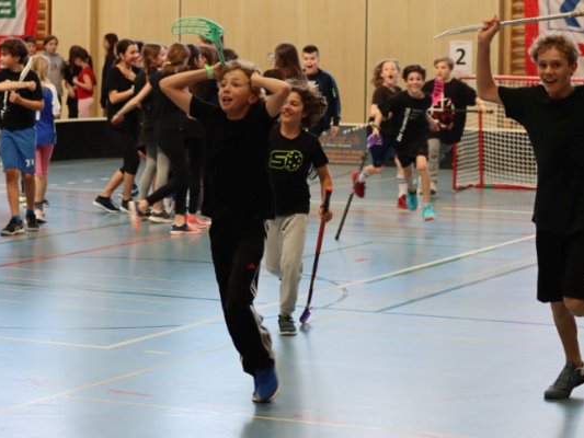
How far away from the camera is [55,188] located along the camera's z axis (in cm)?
1840

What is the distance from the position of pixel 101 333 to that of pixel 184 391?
1.72 metres

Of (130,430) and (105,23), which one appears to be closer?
(130,430)

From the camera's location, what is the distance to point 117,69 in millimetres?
15954

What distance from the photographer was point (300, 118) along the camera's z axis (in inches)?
336

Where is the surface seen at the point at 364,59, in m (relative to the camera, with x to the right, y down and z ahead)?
(1.32, -2.92, 24.36)

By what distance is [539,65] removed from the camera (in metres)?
6.52

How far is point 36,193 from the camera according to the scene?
14720mm

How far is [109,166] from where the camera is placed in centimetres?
2232

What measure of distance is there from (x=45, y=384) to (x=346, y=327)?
7.62 ft

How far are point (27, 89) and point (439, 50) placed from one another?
39.0ft

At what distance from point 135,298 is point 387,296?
1847mm

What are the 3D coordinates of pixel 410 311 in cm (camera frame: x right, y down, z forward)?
(81, 64, 916)

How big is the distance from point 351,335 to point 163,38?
18.6m

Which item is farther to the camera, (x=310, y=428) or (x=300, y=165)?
(x=300, y=165)

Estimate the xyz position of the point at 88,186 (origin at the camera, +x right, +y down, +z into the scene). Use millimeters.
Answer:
(-2870, -455, 18799)

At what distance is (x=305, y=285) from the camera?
10.5m

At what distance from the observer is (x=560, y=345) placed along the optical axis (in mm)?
7951

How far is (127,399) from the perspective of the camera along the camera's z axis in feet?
21.7

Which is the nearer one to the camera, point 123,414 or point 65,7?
point 123,414

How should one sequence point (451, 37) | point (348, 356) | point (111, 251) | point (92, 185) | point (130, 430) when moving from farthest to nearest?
point (451, 37) → point (92, 185) → point (111, 251) → point (348, 356) → point (130, 430)

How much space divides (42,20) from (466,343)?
20.6 metres

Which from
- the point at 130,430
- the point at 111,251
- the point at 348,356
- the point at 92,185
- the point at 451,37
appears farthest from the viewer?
the point at 451,37
